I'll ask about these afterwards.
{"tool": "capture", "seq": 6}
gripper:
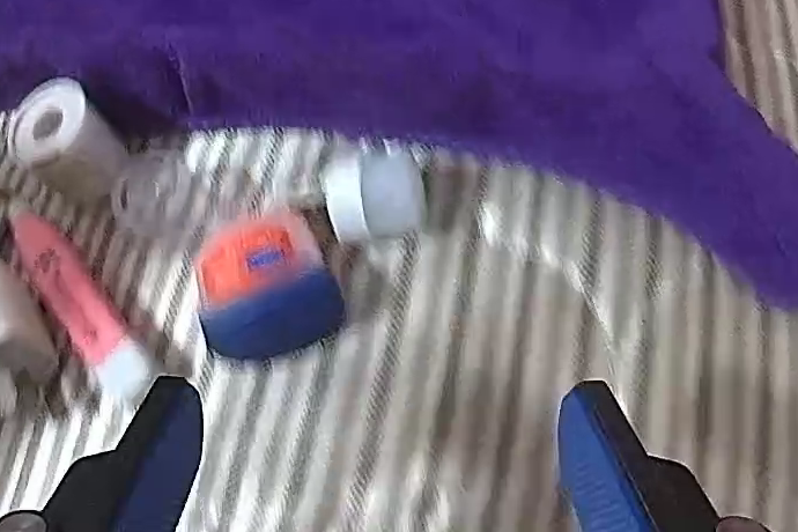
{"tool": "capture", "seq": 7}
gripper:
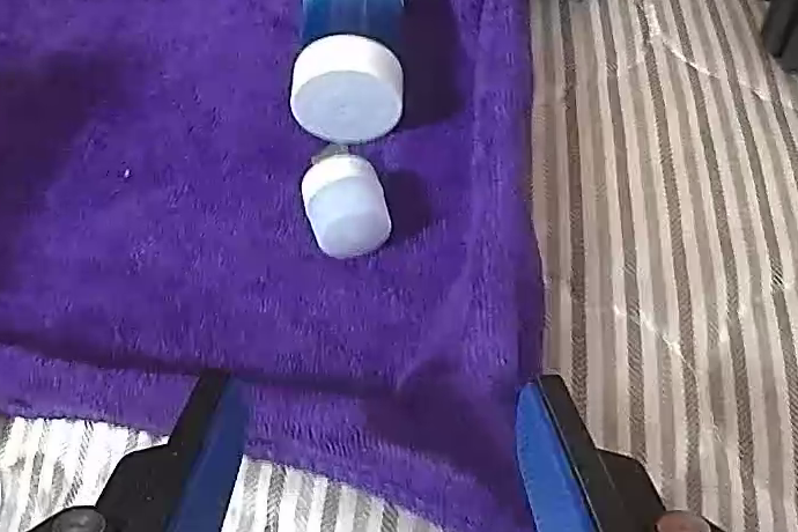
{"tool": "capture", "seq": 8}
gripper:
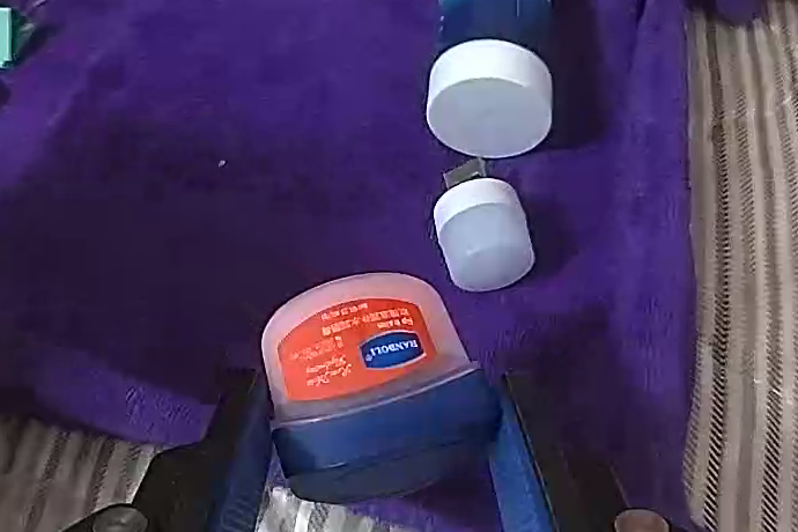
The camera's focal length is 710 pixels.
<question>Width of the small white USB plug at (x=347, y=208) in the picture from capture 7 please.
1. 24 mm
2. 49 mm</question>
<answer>1. 24 mm</answer>
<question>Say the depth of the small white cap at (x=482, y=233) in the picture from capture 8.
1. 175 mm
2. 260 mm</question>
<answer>1. 175 mm</answer>
